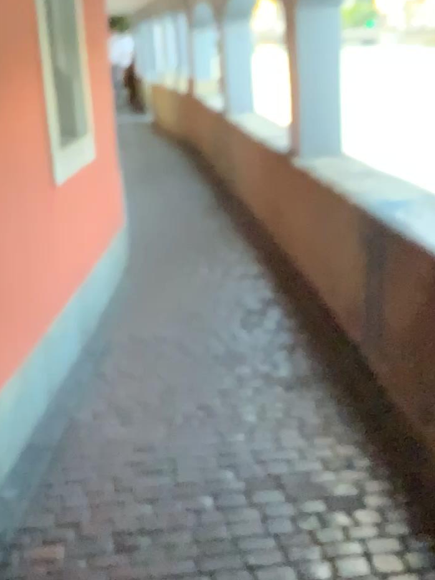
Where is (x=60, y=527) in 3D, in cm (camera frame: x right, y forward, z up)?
(-45, 285, -68)

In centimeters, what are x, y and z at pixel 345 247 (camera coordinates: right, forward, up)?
(57, 447, 19)

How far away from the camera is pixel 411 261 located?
138 inches

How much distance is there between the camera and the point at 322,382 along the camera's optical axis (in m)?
3.83

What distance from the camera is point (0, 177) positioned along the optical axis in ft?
10.7

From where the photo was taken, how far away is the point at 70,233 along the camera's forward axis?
4198 millimetres

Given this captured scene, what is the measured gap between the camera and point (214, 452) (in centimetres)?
327

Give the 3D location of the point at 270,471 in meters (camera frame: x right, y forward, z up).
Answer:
(0.17, 3.12, -0.57)

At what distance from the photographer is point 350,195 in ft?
14.9

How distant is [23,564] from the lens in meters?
2.67

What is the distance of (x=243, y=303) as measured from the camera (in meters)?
4.66

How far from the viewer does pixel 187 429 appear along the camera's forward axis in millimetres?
3454
